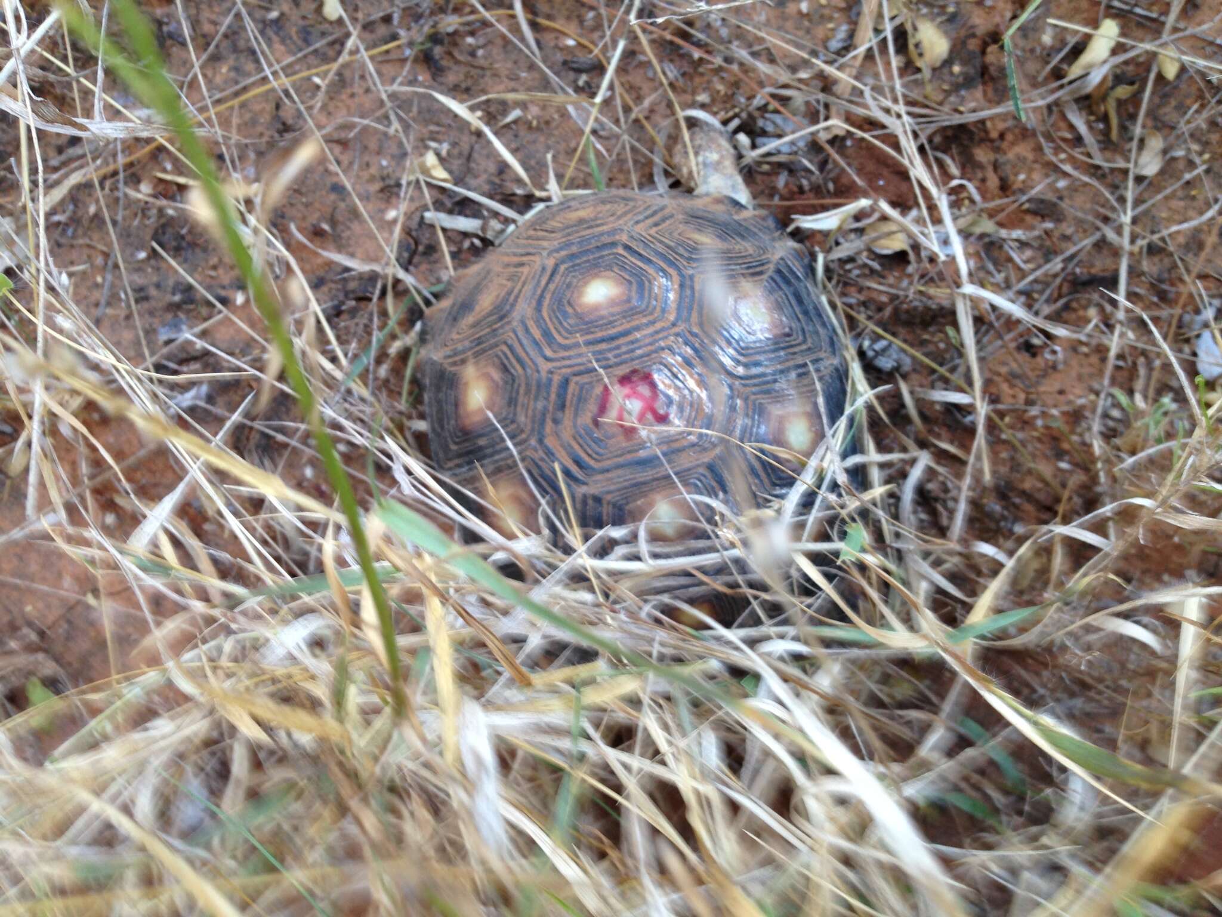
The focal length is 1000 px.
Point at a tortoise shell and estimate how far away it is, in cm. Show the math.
Pixel: (630, 363)
Endpoints: (425, 408), (832, 326)
Apparent span = sqrt((832 - 425)^2 + (408 - 326)^2) = 415 px
Real span ≈ 13.2 cm
Distance = focal length * real span / apparent span = 1000 * 13.2 / 415 = 31.8 cm
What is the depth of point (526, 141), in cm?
42.4
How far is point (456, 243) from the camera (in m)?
0.414
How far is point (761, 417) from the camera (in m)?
0.314
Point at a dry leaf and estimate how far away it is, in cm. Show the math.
Pixel: (830, 218)
Endpoints: (790, 227), (872, 202)
Apparent span = sqrt((872 - 790)^2 + (227 - 202)^2) = 86 px
Real span ≈ 3.4 cm
Distance = focal length * real span / apparent span = 1000 * 3.4 / 86 = 39.5 cm
